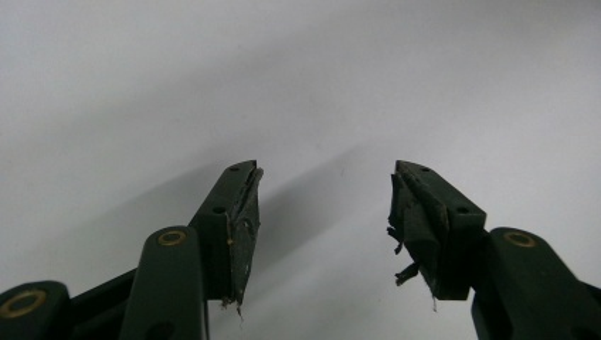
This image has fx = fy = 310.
Is distance camera to the point at (x=302, y=279) smaller than 30cm? Reply YES or NO. YES
Is distance camera to the point at (x=427, y=319) smaller than 5cm? Reply YES or NO. NO
Is distance camera to the point at (x=94, y=119) smaller than 20cm? Reply YES or NO. YES
Is distance camera to the point at (x=438, y=189) smaller than 10cm? Reply YES or NO. YES
Is distance camera to the point at (x=228, y=146) smaller than 8cm? Reply YES or NO. NO
